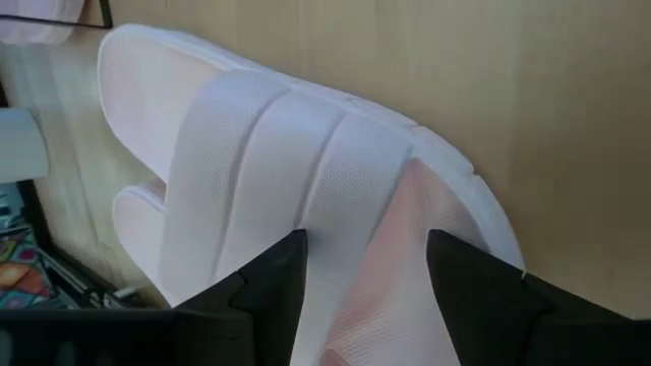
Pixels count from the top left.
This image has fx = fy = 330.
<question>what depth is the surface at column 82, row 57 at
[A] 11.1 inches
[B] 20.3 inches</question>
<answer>[A] 11.1 inches</answer>
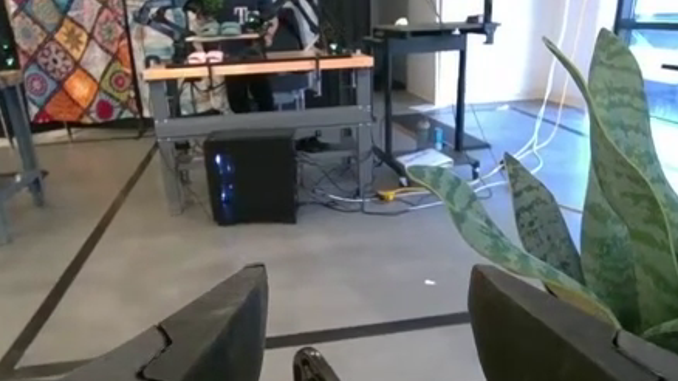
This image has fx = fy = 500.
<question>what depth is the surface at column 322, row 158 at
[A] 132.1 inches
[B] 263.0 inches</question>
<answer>[A] 132.1 inches</answer>
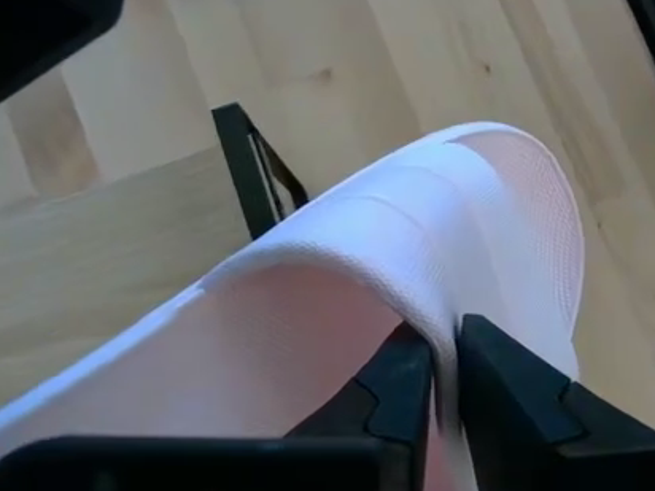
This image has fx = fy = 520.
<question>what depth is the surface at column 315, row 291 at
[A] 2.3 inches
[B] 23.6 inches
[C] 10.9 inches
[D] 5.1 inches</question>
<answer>[D] 5.1 inches</answer>
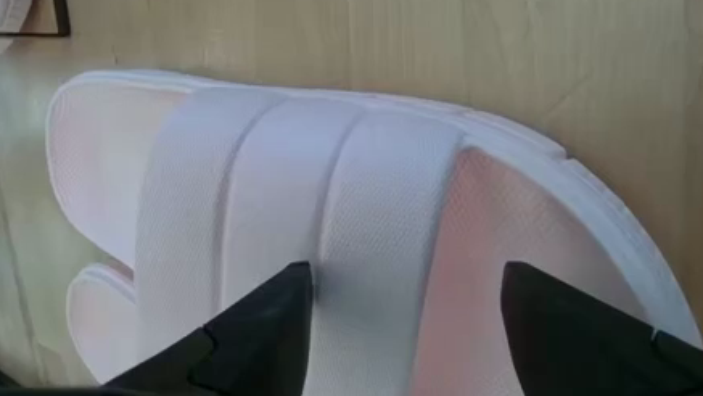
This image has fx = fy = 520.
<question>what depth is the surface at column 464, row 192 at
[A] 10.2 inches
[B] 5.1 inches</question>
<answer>[B] 5.1 inches</answer>
